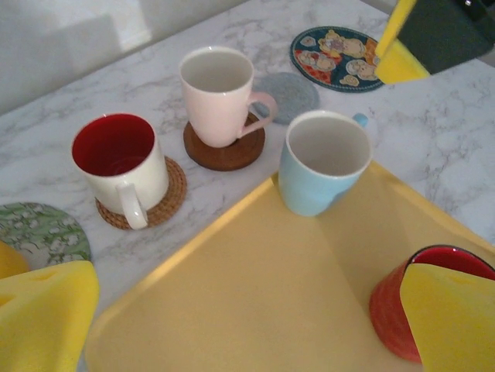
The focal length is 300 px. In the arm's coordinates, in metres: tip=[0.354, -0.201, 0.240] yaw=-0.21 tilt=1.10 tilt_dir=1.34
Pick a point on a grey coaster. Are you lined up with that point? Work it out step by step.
Grey coaster: at (295, 93)
Where the gripper would land if lowered straight down: (235, 348)
Error right in the picture ≈ 0.076 m
Error up in the picture ≈ 0.348 m
Picture right, in the arm's axes = (cos(yaw), sin(yaw)) = (cos(-0.21), sin(-0.21)) = (0.978, -0.208)
Picture up, in the arm's axes = (-sin(yaw), cos(yaw)) = (0.208, 0.978)
Move = error right · picture right + error up · picture up = 0.076 · (0.978, -0.208) + 0.348 · (0.208, 0.978) = (0.147, 0.325) m
New position = tip + move = (0.354, -0.201) + (0.147, 0.325) = (0.501, 0.124) m
Distance to move = √(0.147² + 0.325²) = 0.357 m
Lined up (within 0.02 m)? 0.357 ≥ 0.02, so no
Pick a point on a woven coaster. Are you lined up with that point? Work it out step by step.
Woven coaster: at (172, 201)
Where the gripper would land if lowered straight down: (235, 348)
Error right in the picture ≈ -0.080 m
Error up in the picture ≈ 0.151 m
Picture right, in the arm's axes = (cos(yaw), sin(yaw)) = (cos(-0.21), sin(-0.21)) = (0.978, -0.208)
Picture up, in the arm's axes = (-sin(yaw), cos(yaw)) = (0.208, 0.978)
Move = error right · picture right + error up · picture up = -0.080 · (0.978, -0.208) + 0.151 · (0.208, 0.978) = (-0.047, 0.164) m
New position = tip + move = (0.354, -0.201) + (-0.047, 0.164) = (0.307, -0.037) m
Distance to move = √((-0.047)² + 0.164²) = 0.171 m
Lined up (within 0.02 m)? 0.171 ≥ 0.02, so no
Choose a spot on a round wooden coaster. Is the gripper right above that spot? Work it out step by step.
Round wooden coaster: at (234, 156)
Where the gripper would land if lowered straight down: (235, 348)
Error right in the picture ≈ -0.010 m
Error up in the picture ≈ 0.217 m
Picture right, in the arm's axes = (cos(yaw), sin(yaw)) = (cos(-0.21), sin(-0.21)) = (0.978, -0.208)
Picture up, in the arm's axes = (-sin(yaw), cos(yaw)) = (0.208, 0.978)
Move = error right · picture right + error up · picture up = -0.010 · (0.978, -0.208) + 0.217 · (0.208, 0.978) = (0.035, 0.214) m
New position = tip + move = (0.354, -0.201) + (0.035, 0.214) = (0.389, 0.013) m
Distance to move = √(0.035² + 0.214²) = 0.217 m
Lined up (within 0.02 m)? 0.217 ≥ 0.02, so no
